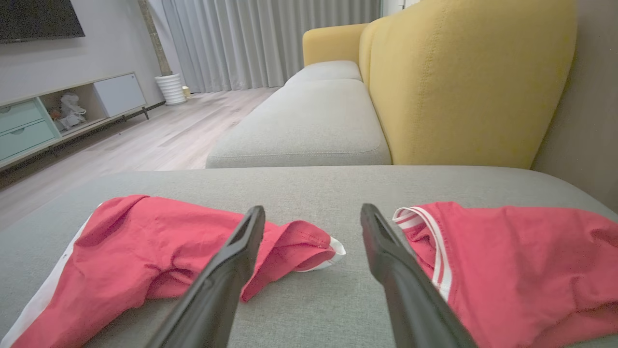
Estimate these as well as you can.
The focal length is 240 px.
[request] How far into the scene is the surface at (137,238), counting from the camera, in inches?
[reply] 11.0 in
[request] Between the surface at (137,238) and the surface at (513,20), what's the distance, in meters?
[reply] 0.684 m
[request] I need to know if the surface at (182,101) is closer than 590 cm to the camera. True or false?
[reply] true
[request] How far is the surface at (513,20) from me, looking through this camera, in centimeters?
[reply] 40.0 cm
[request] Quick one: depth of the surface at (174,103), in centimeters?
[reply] 324.6 cm
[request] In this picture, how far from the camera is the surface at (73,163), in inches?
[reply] 68.4 in
